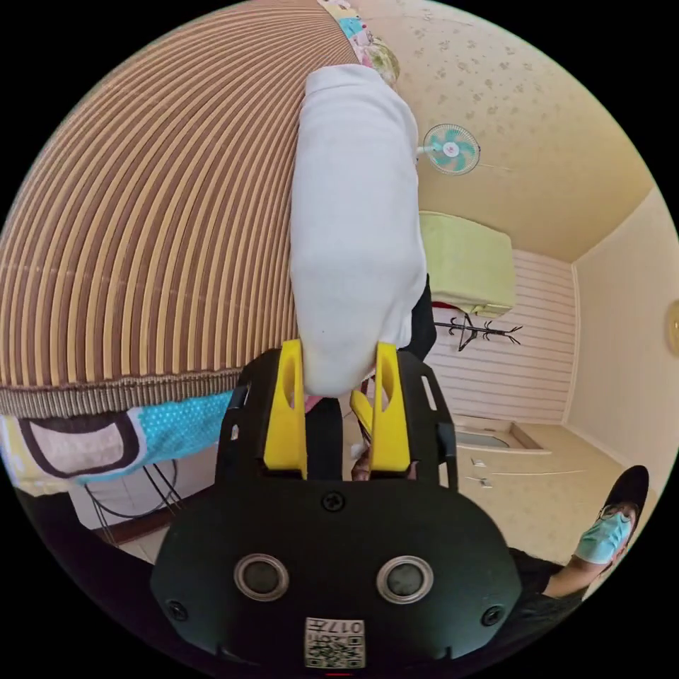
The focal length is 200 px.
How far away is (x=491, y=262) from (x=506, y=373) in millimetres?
1509

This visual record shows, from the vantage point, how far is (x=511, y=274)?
6.047 feet

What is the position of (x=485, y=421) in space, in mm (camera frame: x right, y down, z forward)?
(1997, 1042, 2237)

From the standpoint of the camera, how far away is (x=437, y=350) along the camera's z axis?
246.4 cm

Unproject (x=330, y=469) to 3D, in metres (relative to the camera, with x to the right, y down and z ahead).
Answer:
(-0.021, 0.228, 0.327)

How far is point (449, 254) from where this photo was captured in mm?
1958

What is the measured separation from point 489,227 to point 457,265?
0.802 meters

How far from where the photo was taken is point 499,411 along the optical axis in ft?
7.279

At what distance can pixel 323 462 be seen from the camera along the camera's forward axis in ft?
1.057

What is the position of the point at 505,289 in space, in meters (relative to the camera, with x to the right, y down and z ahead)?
(1.976, -0.684, 1.875)

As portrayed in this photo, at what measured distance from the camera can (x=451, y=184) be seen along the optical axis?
142.9 centimetres

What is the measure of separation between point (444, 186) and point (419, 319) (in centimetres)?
195.1

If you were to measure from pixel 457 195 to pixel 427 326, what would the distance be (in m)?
1.965

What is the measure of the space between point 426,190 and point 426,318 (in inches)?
75.34

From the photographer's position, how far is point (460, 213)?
181.6cm

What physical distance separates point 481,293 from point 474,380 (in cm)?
116.9

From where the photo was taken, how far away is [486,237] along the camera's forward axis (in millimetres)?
1858

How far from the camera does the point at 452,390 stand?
2449 millimetres
